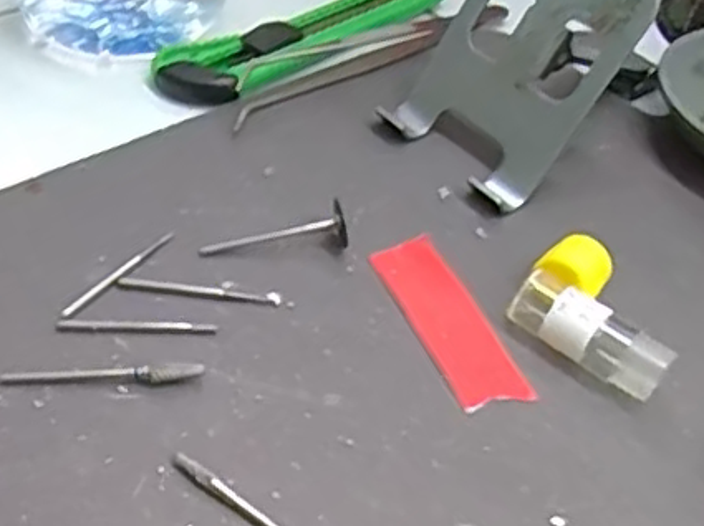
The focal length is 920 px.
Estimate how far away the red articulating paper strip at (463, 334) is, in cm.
26.3
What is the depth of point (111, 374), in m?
0.23
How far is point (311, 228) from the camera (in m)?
0.27
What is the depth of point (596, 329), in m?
0.24
